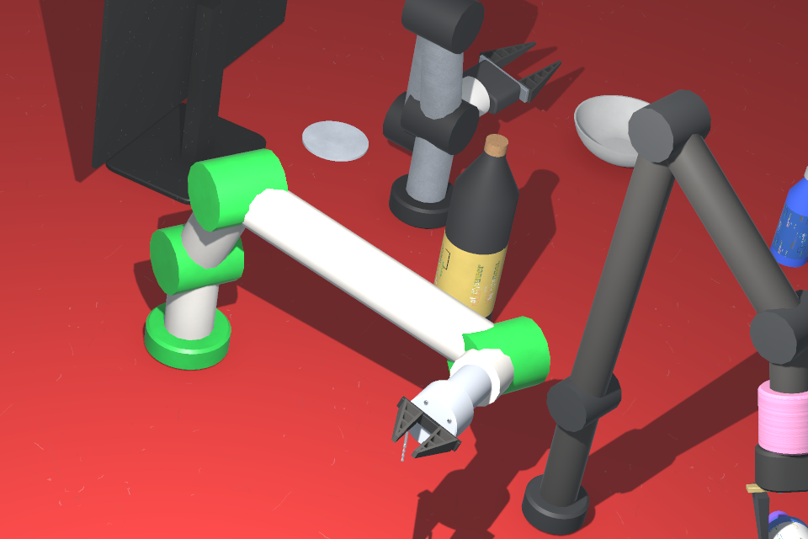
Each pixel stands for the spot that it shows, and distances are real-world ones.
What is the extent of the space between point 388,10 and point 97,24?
507 millimetres

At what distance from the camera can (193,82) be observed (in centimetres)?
307.5

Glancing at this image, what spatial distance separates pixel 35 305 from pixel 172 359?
21.6 cm

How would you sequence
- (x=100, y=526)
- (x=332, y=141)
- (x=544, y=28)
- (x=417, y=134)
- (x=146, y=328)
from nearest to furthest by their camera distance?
(x=100, y=526), (x=146, y=328), (x=417, y=134), (x=332, y=141), (x=544, y=28)

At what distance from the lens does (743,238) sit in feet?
7.581

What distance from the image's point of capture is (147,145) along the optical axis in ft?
10.424

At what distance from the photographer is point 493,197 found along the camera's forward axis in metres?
2.792

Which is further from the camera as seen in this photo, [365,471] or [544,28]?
[544,28]

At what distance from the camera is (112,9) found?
277.9 cm

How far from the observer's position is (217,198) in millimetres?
2547

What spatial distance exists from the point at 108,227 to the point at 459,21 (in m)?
0.586

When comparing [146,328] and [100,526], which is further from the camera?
[146,328]

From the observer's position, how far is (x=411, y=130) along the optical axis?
3066 millimetres

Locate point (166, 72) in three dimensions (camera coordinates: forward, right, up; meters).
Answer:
(3.002, -0.337, 0.279)

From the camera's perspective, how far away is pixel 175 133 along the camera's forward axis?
3213 mm

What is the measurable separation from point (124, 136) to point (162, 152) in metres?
0.208

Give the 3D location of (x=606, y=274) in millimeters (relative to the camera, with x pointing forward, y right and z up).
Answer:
(2436, 233, -5)
